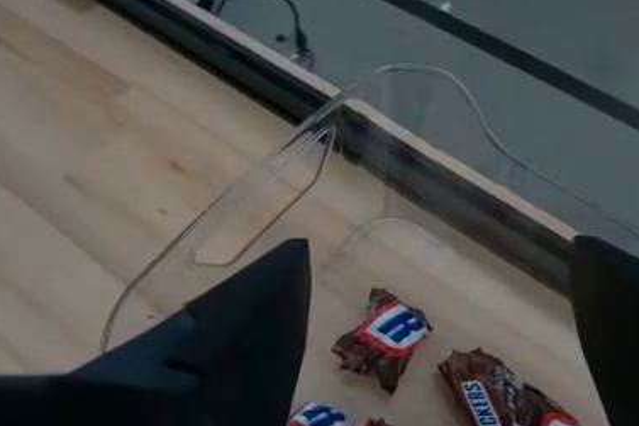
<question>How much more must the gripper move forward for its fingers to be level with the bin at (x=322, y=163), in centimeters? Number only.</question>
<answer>20.9</answer>
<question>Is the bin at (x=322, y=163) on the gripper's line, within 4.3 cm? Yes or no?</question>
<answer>No</answer>
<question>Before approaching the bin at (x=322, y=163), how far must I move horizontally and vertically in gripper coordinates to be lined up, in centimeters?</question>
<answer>4.2 left; 5.7 down</answer>
